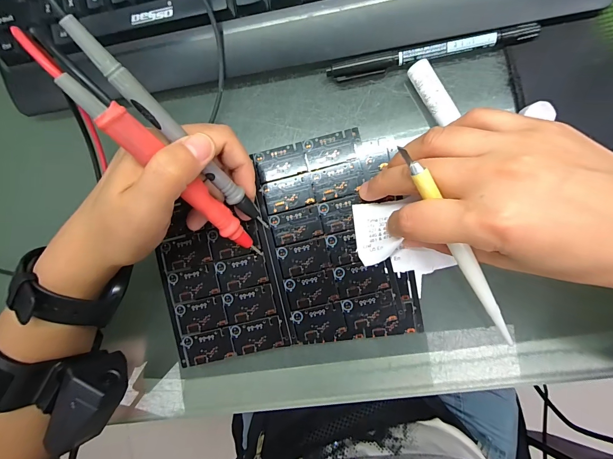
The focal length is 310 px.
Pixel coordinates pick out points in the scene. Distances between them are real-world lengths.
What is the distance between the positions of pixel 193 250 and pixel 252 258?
0.046 m

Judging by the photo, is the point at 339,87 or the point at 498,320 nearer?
the point at 498,320

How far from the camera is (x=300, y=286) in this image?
22.7 centimetres

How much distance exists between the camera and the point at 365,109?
230 mm

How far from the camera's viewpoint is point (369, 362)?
238 millimetres

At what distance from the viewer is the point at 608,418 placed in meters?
0.452

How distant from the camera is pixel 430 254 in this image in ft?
0.725

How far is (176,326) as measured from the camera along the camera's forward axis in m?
0.232

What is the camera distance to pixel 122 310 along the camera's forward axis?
10.97 inches

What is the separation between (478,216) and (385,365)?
0.146 metres

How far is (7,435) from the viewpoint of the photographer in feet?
0.685

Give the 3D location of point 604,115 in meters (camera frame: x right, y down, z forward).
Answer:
(0.196, -0.075, 0.204)

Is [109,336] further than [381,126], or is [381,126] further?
[109,336]

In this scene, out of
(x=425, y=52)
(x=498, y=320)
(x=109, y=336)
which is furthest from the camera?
(x=109, y=336)

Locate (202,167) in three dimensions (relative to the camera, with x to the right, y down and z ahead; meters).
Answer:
(-0.055, -0.033, 0.164)

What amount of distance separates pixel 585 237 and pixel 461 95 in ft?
0.433

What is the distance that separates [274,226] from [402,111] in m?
0.126

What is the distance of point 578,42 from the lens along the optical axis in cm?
20.8

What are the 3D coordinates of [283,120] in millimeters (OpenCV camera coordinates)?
(-18, -84, 238)

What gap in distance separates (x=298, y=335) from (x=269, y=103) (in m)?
0.178

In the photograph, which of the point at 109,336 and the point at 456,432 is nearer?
the point at 109,336

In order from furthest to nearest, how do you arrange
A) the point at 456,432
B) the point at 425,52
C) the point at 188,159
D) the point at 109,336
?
the point at 456,432 → the point at 109,336 → the point at 425,52 → the point at 188,159
